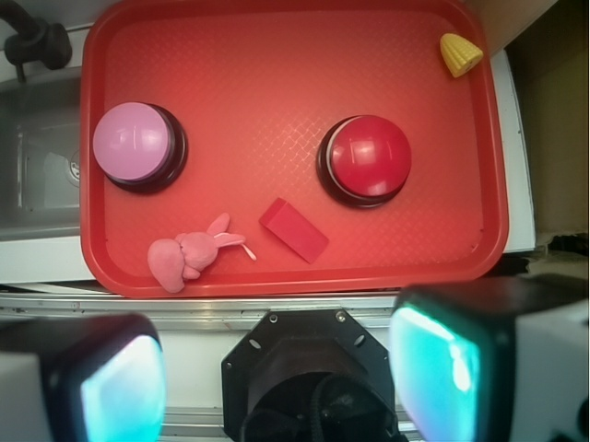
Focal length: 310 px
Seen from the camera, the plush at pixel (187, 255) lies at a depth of 10 in.
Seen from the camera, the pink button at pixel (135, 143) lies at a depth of 11 in.
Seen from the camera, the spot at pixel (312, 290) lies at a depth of 11 in.
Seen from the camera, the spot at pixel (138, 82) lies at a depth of 12 in.
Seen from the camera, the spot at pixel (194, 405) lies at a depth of 11 in.
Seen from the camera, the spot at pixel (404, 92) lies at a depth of 12 in.
